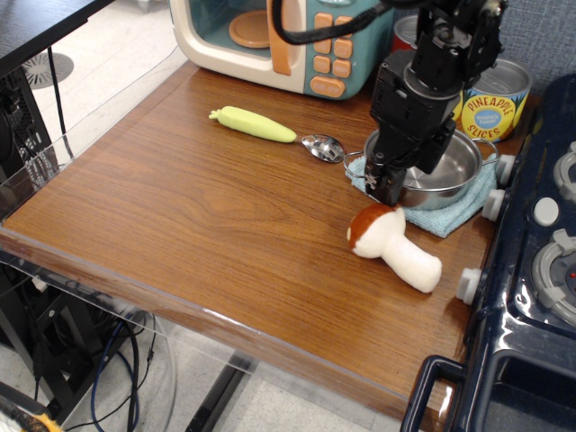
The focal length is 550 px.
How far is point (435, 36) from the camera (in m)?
0.334
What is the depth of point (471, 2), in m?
0.293
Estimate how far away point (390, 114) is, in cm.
39.6
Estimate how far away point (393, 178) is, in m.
0.393
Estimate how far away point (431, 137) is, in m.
0.397
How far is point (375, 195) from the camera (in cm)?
43.5
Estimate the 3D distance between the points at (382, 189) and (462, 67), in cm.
11.4
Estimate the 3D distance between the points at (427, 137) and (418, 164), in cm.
7.1
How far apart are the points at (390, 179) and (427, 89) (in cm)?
7.1
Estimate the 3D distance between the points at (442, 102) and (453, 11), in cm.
7.7
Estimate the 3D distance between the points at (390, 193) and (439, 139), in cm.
6.4
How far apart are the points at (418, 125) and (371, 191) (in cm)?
7.4
